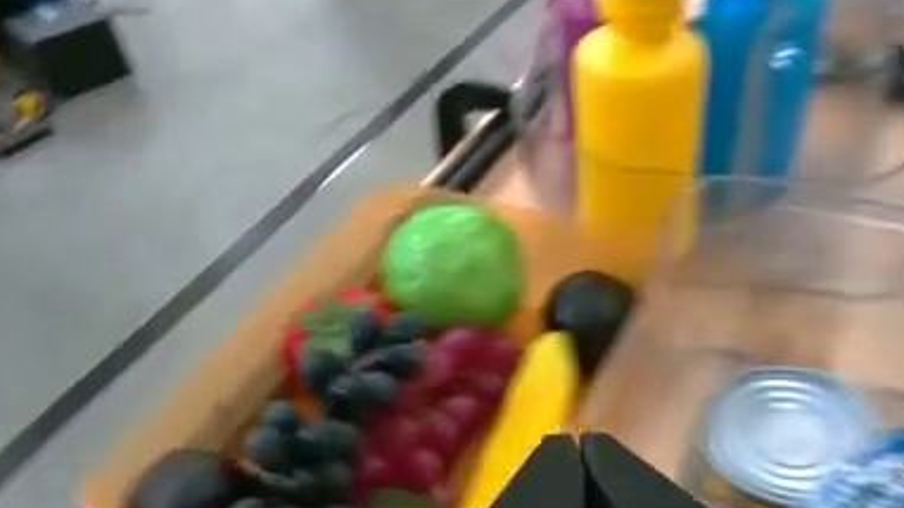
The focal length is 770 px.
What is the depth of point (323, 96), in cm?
264.2
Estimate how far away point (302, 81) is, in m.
2.735
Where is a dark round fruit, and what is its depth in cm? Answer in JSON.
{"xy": [278, 416], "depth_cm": 32.5}
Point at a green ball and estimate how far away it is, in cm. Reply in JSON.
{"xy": [452, 259], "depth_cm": 40.8}
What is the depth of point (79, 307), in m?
1.929
